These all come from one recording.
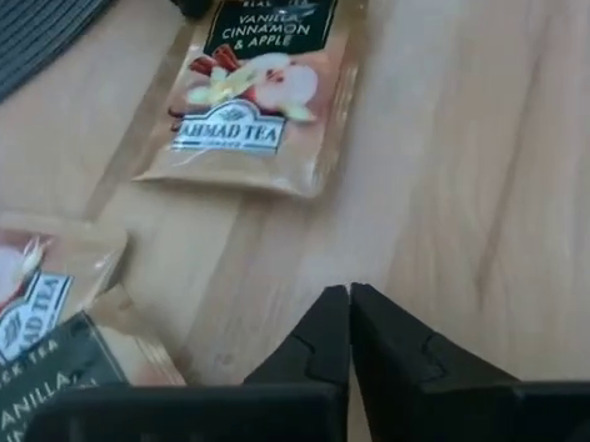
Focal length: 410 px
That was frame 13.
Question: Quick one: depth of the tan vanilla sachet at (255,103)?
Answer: 4.9in

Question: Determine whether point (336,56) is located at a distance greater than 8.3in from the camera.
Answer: No

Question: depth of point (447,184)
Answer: 4.3in

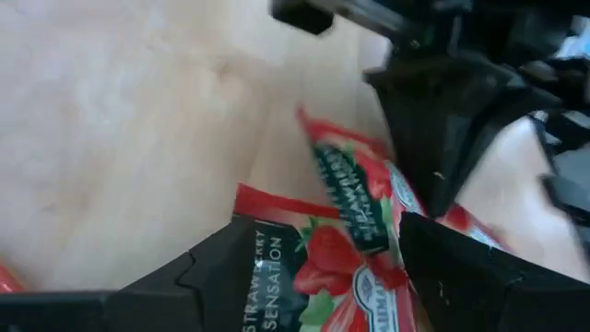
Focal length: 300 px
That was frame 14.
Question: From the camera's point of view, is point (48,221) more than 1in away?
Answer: Yes

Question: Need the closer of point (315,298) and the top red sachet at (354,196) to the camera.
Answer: Point (315,298)

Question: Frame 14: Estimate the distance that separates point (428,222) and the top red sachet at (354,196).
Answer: 1.2in

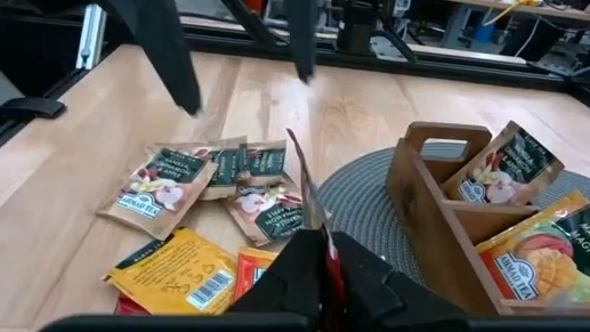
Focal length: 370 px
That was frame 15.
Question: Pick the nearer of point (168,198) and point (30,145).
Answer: Point (168,198)

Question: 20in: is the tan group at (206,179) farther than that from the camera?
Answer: No

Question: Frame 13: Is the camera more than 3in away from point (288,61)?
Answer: Yes

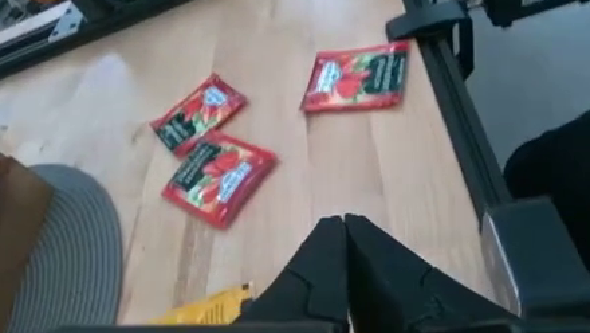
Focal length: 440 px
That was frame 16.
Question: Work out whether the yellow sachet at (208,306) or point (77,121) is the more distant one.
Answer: Point (77,121)

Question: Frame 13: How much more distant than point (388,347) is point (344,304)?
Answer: 0.8in

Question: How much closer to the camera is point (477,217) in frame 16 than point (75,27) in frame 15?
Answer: 12.4in

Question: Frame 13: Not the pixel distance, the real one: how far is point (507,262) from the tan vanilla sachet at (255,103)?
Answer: 3.3in

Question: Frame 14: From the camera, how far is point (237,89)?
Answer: 5.3in

